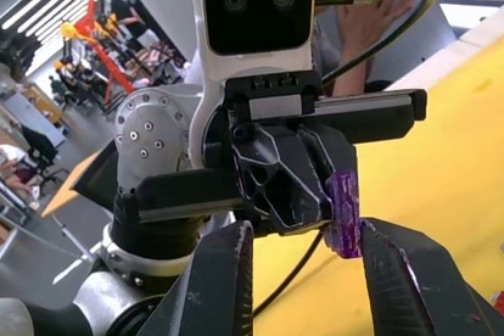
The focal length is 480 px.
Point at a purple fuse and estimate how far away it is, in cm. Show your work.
Location: (342, 233)
Edges: (340, 172), (343, 257)
Apparent span = sqrt((343 - 340)^2 + (257 - 172)^2) = 85 px
Real span ≈ 1.8 cm
Distance = focal length * real span / apparent span = 480 * 1.8 / 85 = 10.2 cm
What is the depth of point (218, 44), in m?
0.178
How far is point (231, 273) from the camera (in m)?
0.075
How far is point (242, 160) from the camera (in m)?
0.156
